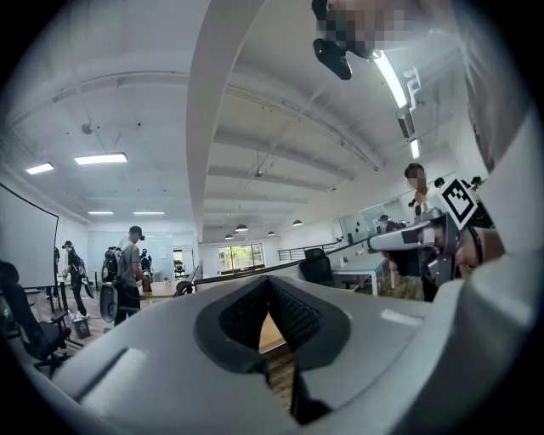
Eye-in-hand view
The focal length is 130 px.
> Work out which of pixel (232, 181) and pixel (223, 160) is closer to the camera.
pixel (223, 160)
> What's the depth to pixel (380, 198)?
4.55 meters
> Would pixel (228, 156) be more than 2 meters from the camera in this shot?
yes
> Report the depth value at pixel (158, 155).
2.41 meters
> I want to know how far pixel (223, 160) is from pixel (332, 171).
3.72 meters
> What's the camera depth reading for pixel (332, 171)?
4.29 meters
